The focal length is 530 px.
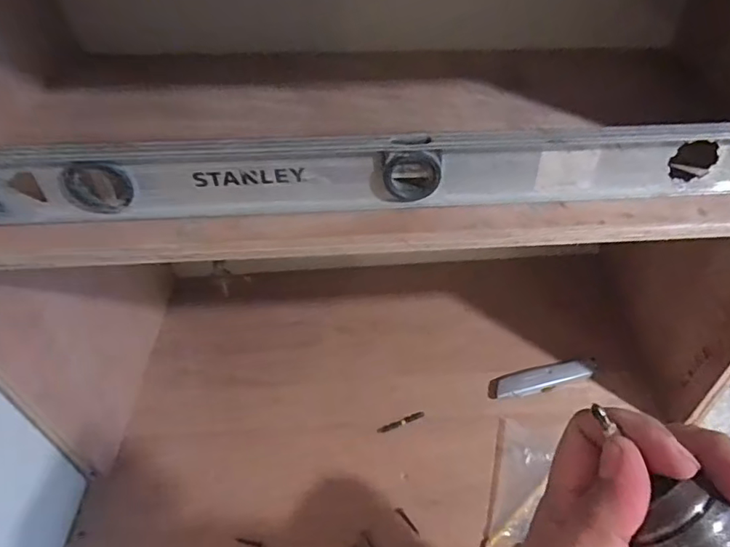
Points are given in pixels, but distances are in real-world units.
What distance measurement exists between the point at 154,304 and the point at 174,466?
242mm

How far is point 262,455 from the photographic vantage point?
65.6 centimetres

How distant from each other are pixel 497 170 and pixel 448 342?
1.272 ft

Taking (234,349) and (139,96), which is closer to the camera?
(139,96)

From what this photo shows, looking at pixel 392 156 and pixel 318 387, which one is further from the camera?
pixel 318 387

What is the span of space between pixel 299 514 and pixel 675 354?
494 millimetres

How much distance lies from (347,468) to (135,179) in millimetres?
407

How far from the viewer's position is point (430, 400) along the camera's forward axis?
2.268ft

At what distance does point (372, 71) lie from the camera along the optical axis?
57.5cm

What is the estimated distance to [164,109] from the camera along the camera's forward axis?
542mm

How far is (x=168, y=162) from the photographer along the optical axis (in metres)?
0.395

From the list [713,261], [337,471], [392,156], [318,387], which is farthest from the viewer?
[318,387]

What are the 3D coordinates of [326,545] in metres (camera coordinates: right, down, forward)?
(-0.039, 0.292, 0.579)

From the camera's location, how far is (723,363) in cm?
54.1

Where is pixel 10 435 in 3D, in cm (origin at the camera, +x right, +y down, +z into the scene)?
(-31.7, 14.7, 52.4)

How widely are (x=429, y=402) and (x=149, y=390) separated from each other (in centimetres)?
36.3

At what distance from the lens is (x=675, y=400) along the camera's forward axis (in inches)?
25.01

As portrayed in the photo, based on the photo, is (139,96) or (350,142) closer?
(350,142)

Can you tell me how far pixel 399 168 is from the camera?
398 mm

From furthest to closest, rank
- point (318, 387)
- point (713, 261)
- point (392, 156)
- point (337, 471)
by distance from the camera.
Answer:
1. point (318, 387)
2. point (337, 471)
3. point (713, 261)
4. point (392, 156)

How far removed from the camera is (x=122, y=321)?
699mm

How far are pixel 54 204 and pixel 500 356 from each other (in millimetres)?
541

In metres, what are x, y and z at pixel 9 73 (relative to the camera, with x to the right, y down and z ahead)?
(-0.319, -0.181, 0.524)
